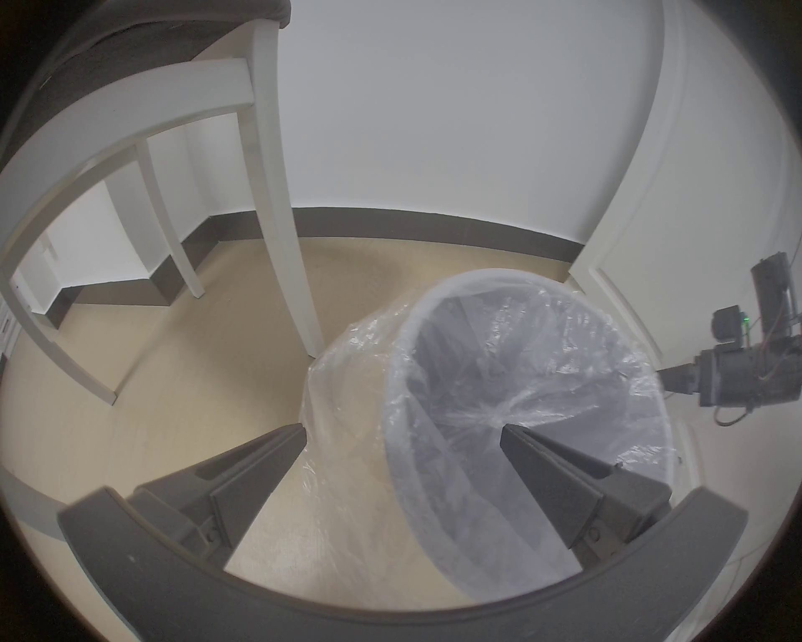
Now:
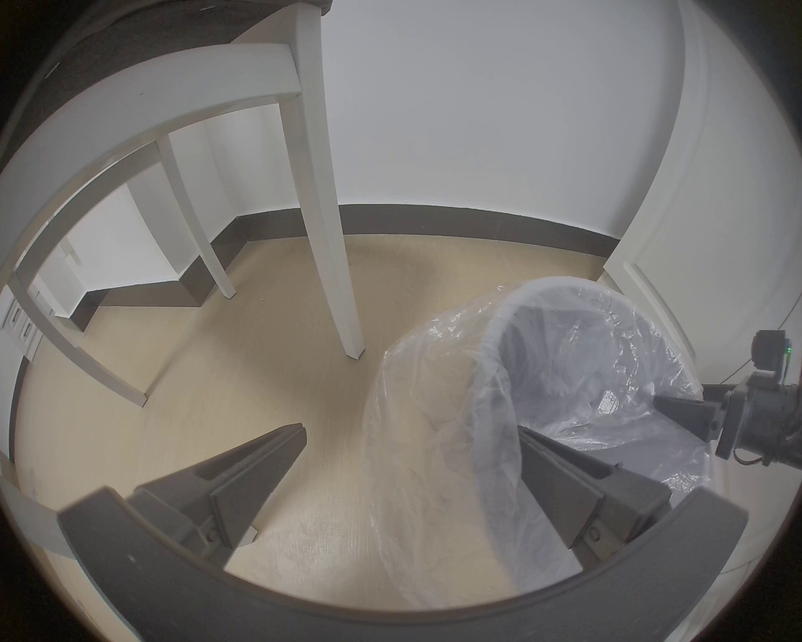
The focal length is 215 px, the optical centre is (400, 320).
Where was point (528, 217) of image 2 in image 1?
[495, 223]
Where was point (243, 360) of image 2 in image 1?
[208, 360]
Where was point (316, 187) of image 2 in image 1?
[269, 192]
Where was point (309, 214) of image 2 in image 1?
[263, 216]
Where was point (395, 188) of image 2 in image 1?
[365, 192]
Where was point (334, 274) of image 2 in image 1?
[289, 274]
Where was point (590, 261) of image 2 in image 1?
[556, 266]
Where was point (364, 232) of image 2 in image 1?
[332, 235]
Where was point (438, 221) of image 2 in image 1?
[407, 225]
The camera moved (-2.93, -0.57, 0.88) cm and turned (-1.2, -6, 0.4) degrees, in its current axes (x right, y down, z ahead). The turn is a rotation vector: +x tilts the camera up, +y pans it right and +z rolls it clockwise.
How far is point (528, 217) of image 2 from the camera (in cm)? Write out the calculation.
Match in image 1: (495, 223)
Lens distortion: too large to triangulate
Depth ≈ 55.3 cm
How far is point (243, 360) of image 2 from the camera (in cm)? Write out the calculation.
Match in image 1: (208, 360)
Lens distortion: too large to triangulate
Depth ≈ 34.9 cm
